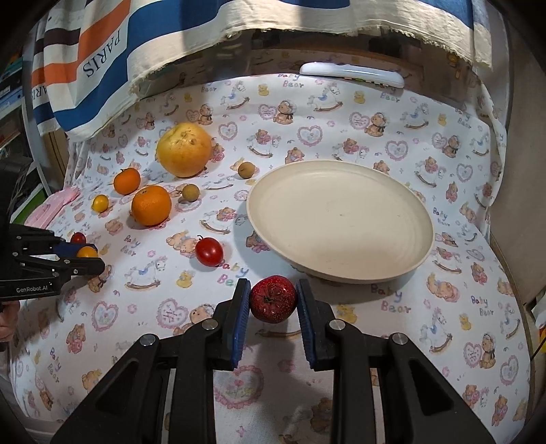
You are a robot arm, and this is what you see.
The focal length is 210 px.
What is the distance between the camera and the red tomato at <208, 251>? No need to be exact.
17 centimetres

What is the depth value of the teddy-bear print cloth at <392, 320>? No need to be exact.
13 centimetres

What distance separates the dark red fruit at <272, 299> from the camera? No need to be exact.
11 centimetres

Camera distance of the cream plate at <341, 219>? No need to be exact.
21 centimetres

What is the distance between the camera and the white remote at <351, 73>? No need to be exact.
19 centimetres

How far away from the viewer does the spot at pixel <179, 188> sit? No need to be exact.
29 centimetres

